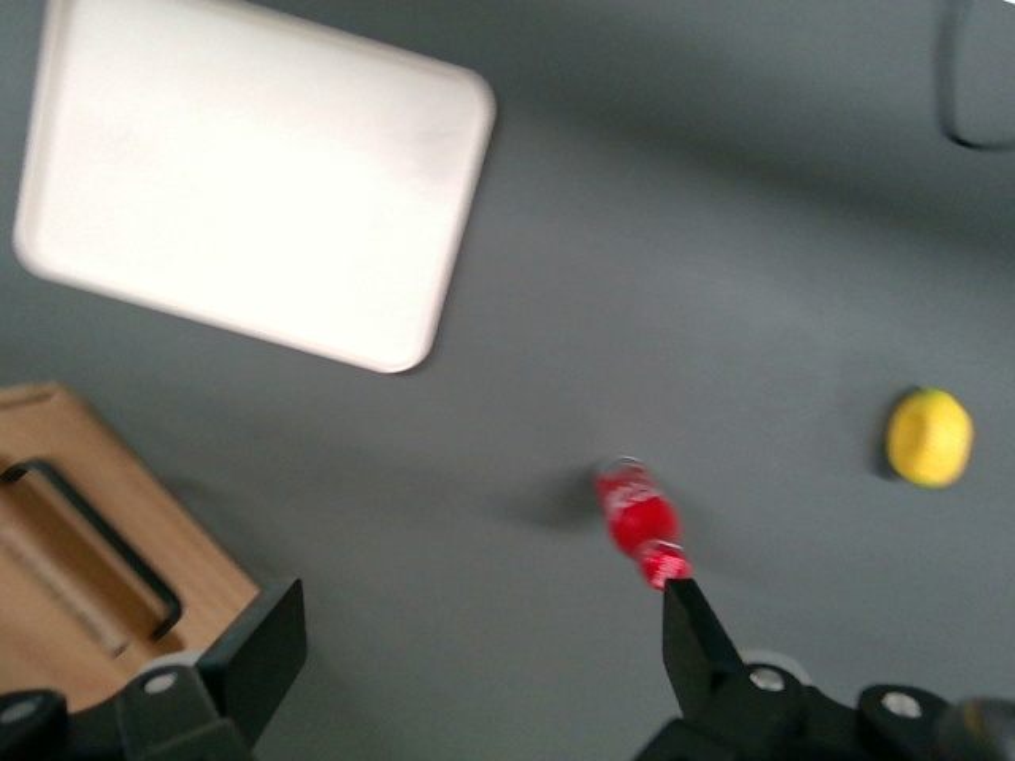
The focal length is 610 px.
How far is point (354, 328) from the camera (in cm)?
56.1
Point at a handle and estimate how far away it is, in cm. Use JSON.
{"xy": [105, 531], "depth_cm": 46.1}
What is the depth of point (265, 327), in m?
0.561
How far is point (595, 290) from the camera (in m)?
0.554
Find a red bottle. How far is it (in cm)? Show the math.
Location: (639, 522)
Endpoints: (616, 544), (671, 504)
Size in the image = √((671 - 616)² + (544 - 504)²) = 68 px
Physical size ≈ 5.2 cm
Depth = focal length × physical size / size in the image = 610 × 5.2 / 68 = 46.6 cm
